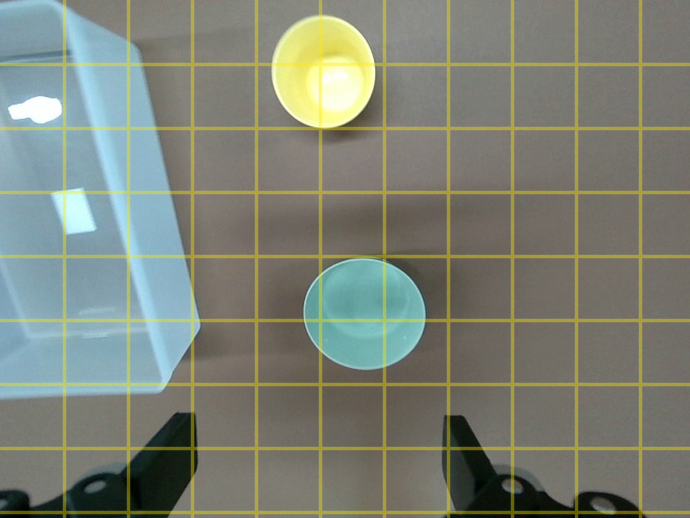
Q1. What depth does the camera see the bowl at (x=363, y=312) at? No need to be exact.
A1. 18 in.

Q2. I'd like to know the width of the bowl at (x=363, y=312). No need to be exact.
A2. 5 in.

